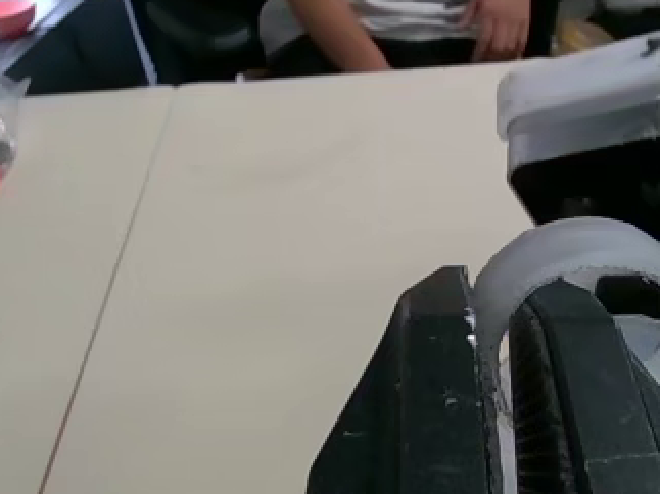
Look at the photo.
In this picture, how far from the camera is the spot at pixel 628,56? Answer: Depth: 17.5 cm.
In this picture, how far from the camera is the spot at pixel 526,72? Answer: Depth: 18.6 cm.
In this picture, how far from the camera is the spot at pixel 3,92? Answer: Depth: 63.8 cm.
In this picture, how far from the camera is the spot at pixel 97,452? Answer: Depth: 39.3 cm.
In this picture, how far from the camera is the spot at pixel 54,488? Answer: Depth: 37.8 cm.
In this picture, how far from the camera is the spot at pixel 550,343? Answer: Depth: 7.6 cm.
